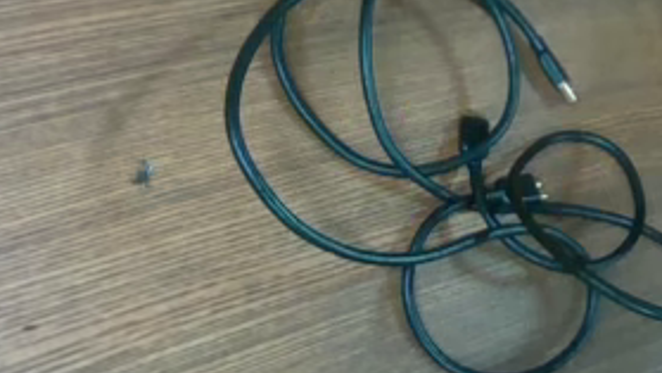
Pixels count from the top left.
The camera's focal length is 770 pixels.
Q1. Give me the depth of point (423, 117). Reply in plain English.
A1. Point (423, 117) appears at a camera distance of 38.3 cm.

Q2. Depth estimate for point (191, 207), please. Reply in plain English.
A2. Point (191, 207) appears at a camera distance of 34.5 cm.

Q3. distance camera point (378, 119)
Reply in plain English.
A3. The distance between the lens and point (378, 119) is 36.7 cm.

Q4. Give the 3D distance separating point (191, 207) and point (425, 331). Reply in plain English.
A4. The actual distance between point (191, 207) and point (425, 331) is close to 11.6 cm.

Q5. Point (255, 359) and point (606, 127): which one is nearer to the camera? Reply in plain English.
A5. In the depth comparison of point (255, 359) and point (606, 127), the closer one is point (255, 359).

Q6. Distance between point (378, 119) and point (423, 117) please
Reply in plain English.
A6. The estimated distance from point (423, 117) to point (378, 119) is 2.9 cm.

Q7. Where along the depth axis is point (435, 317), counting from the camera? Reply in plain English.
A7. The depth of point (435, 317) is 35.7 cm.

